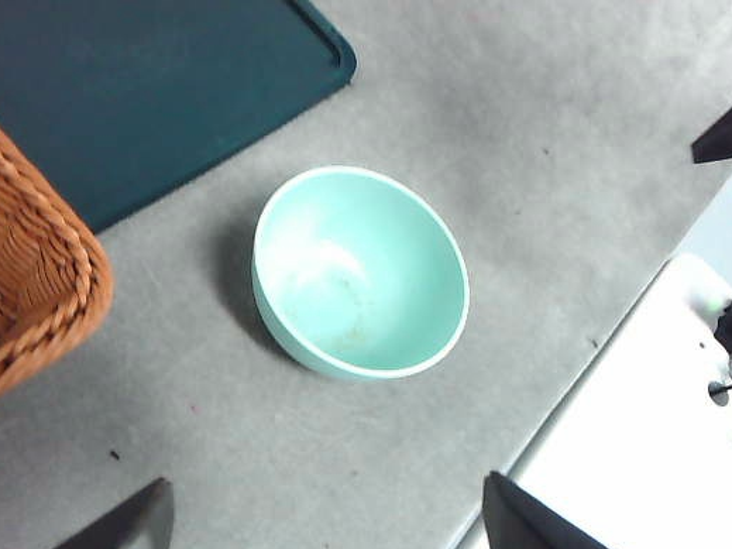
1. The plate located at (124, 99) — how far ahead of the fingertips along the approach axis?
29.2 cm
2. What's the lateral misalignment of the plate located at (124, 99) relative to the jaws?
left: 12.0 cm
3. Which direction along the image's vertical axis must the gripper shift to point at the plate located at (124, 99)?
up
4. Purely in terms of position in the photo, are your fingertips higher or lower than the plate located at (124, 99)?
lower
